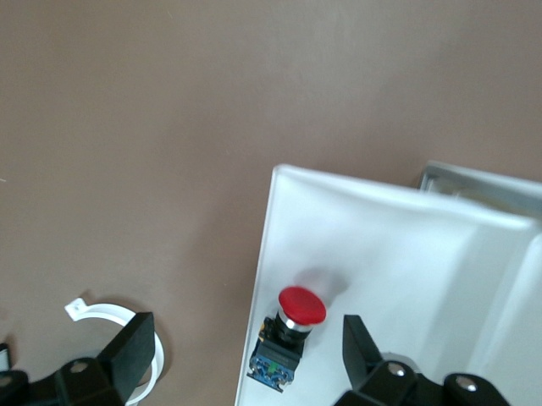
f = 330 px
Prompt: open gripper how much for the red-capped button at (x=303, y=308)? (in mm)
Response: The red-capped button at (x=303, y=308): about 35 mm.

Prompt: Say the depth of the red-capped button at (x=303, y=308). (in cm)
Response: Depth: 23.4 cm.

